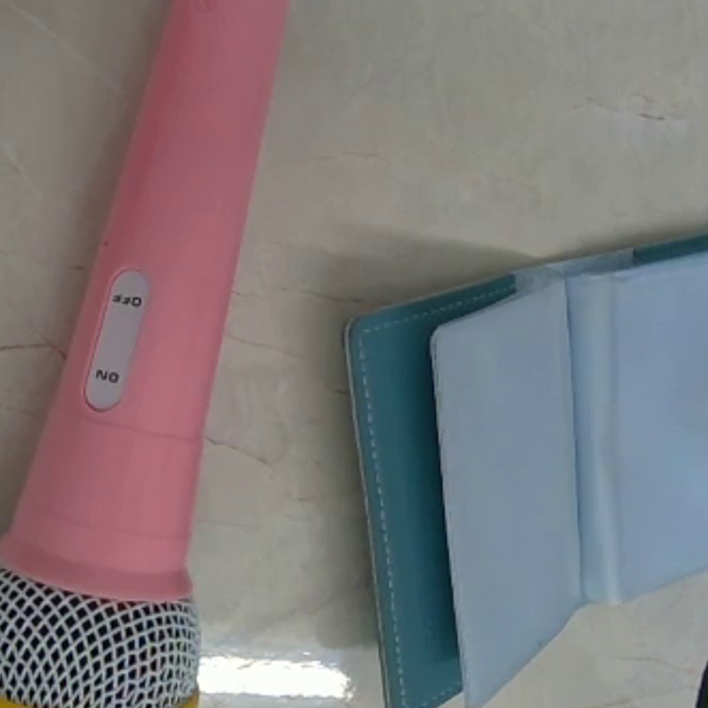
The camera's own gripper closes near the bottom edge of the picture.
- How far is the open holder at [591, 443] displaced sideways from the gripper fingers (cm)?
- Right 8.4 cm
- What lateral offset do the fingertips have to make up to be aligned with the pink mic at [152, 360] (cm)?
- Left 2.4 cm
- How much more forward travel do the fingers need to be level with the open holder at [591, 443] (cm)?
- 12.9 cm
- How much more must the gripper move forward for its fingers to be level with the pink mic at [152, 360] (cm)?
- 7.5 cm
